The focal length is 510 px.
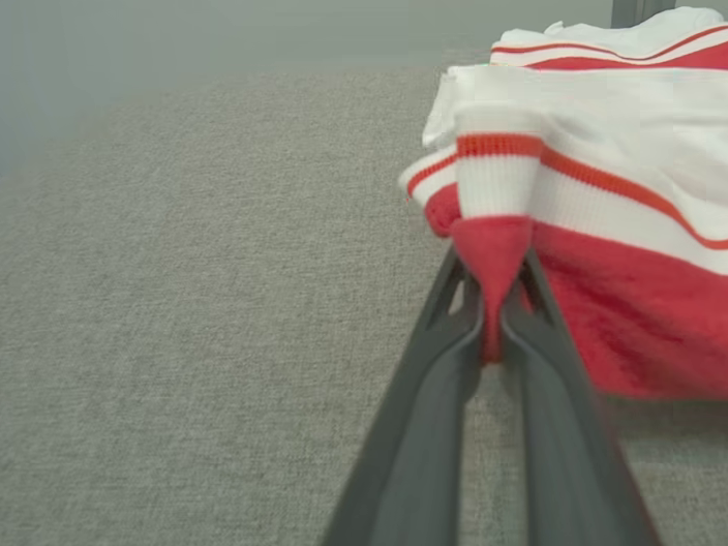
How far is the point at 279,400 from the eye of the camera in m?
0.180

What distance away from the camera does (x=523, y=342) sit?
0.076m

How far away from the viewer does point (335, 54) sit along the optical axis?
684mm

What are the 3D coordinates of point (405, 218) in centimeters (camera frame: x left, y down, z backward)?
(-1.8, -2.4, -22.1)

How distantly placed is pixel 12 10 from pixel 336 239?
2.403 feet

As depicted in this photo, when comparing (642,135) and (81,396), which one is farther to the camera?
(81,396)

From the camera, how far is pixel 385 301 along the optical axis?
19.5 centimetres

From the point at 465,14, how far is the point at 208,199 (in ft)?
1.626

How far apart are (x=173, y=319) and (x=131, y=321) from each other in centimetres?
1.8

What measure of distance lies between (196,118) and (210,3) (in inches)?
16.12

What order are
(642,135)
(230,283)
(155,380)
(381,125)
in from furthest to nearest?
(381,125) → (230,283) → (155,380) → (642,135)

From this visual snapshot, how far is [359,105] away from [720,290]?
0.236 meters

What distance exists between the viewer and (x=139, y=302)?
0.231m

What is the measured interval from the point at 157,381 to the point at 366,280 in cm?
8.0

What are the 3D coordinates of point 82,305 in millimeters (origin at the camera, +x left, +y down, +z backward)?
(115, 13, -239)

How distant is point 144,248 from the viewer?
0.836 feet

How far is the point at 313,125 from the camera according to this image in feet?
0.977

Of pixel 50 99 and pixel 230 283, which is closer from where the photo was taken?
pixel 230 283

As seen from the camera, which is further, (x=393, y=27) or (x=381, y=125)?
(x=393, y=27)

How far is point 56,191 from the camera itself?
0.322 m

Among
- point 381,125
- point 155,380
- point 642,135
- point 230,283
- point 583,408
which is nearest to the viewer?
point 583,408

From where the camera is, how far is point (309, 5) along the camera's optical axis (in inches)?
25.29

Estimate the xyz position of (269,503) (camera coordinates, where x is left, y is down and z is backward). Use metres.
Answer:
(0.026, 0.066, -0.160)
